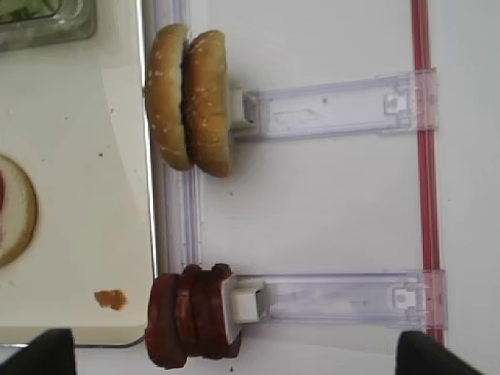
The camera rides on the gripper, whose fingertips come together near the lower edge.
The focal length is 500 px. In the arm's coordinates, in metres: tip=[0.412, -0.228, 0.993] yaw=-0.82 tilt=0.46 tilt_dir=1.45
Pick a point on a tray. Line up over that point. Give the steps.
Tray: at (60, 107)
Going straight down, the gripper lands at: (337, 269)
Offset right in the picture ~ -0.210 m
Offset up in the picture ~ 0.119 m
Picture right, in the arm's axes = (cos(yaw), sin(yaw)) = (cos(-0.82), sin(-0.82)) = (0.682, -0.731)
Picture up, in the arm's axes = (-sin(yaw), cos(yaw)) = (0.731, 0.682)
Move = offset right * picture right + offset up * picture up = -0.210 * (0.682, -0.731) + 0.119 * (0.731, 0.682) = (-0.056, 0.235) m
Goal = tip + move = (0.412, -0.228) + (-0.056, 0.235) = (0.356, 0.007) m
Distance to move = sqrt((-0.056)**2 + 0.235**2) = 0.242 m
Lined up already (within 0.02 m)? 0.242 >= 0.02, so no
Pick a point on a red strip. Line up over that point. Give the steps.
Red strip: at (426, 233)
Going straight down, the gripper lands at: (337, 269)
Offset right in the picture ~ 0.056 m
Offset up in the picture ~ 0.025 m
Picture right, in the arm's axes = (cos(yaw), sin(yaw)) = (cos(-0.82), sin(-0.82)) = (0.682, -0.731)
Picture up, in the arm's axes = (-sin(yaw), cos(yaw)) = (0.731, 0.682)
Move = offset right * picture right + offset up * picture up = 0.056 * (0.682, -0.731) + 0.025 * (0.731, 0.682) = (0.056, -0.024) m
Goal = tip + move = (0.412, -0.228) + (0.056, -0.024) = (0.468, -0.252) m
Distance to move = sqrt(0.056**2 + (-0.024)**2) = 0.061 m
Lined up already (within 0.02 m)? 0.061 >= 0.02, so no
